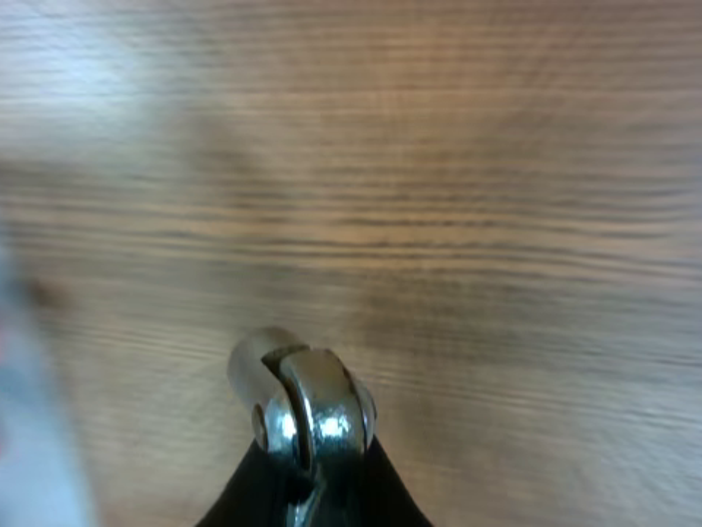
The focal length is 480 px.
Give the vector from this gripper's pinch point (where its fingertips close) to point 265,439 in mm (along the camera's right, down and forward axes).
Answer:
(-7, -6, -19)

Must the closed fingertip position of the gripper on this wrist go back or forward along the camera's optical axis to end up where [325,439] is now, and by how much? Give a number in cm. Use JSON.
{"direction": "back", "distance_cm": 2.1}

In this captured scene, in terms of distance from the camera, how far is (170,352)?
120 millimetres

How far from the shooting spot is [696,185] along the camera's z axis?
9.3 centimetres

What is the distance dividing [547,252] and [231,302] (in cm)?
7.1

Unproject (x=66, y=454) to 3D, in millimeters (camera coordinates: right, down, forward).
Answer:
(-84, 56, 133)

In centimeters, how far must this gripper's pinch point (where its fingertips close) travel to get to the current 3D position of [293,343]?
2.5

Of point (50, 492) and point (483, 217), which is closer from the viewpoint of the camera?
point (483, 217)

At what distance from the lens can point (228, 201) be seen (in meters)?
0.106

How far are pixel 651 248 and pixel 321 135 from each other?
7.0 cm

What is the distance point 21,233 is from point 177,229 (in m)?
0.044

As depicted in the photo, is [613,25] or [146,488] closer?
[613,25]

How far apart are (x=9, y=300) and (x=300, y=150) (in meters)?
0.090

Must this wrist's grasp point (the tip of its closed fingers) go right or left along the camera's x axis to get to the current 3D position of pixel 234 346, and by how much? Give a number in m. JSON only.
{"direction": "left", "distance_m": 0.022}

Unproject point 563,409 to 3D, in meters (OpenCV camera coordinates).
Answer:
(0.048, 0.033, 0.110)

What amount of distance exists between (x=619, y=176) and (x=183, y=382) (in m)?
0.110

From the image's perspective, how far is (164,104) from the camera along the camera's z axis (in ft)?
0.332

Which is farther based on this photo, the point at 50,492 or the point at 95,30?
the point at 50,492

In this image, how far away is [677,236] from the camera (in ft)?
0.316

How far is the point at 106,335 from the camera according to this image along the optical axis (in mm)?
121

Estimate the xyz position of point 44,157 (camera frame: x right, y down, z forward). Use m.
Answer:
(-0.074, -0.026, 0.108)

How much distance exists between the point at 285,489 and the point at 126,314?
0.070 meters

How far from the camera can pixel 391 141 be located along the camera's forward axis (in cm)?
9.8

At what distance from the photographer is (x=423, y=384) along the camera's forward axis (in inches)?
4.44

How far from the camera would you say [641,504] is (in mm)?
114
